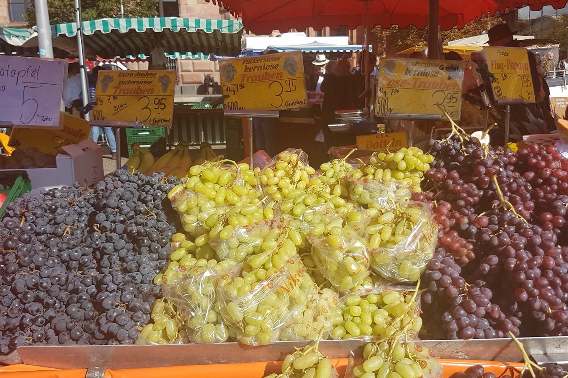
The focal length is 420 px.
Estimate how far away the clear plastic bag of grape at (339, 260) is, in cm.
153.1
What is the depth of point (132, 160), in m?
2.918
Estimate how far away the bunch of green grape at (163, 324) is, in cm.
151.5
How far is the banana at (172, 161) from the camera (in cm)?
296.7
